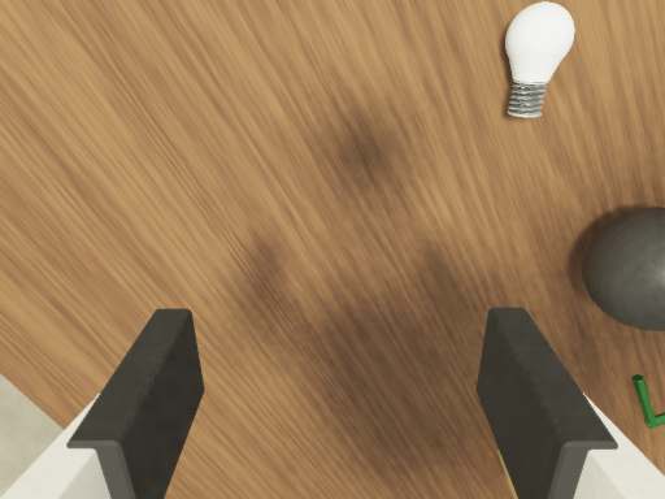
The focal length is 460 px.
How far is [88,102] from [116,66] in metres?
0.022

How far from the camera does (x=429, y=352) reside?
0.271 metres

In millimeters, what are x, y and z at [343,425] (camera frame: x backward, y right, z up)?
(-301, 7, -116)

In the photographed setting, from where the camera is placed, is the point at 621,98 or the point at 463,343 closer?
the point at 621,98

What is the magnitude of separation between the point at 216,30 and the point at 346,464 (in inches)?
11.01

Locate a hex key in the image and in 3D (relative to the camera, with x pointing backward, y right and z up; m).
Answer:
(647, 403), at (-0.281, 0.194, -0.095)

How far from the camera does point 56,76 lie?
0.201m

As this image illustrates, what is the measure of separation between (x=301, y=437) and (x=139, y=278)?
0.150 m

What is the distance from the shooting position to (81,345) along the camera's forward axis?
272mm

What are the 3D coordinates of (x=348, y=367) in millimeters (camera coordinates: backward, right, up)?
(-277, 10, -71)

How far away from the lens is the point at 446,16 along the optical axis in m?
0.188

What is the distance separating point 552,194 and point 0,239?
28.4cm

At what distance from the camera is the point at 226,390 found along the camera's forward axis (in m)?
0.288

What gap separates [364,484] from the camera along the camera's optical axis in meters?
0.328

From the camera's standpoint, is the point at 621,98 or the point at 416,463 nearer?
the point at 621,98

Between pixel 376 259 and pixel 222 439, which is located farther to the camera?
pixel 222 439

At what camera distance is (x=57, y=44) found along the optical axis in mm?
195

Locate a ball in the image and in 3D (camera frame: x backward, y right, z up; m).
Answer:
(629, 268), at (-0.192, 0.125, -0.008)

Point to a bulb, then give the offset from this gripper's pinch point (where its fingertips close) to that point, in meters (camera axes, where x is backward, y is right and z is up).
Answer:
(535, 53), offset (-0.067, 0.076, 0.098)

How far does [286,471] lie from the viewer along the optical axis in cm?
32.3
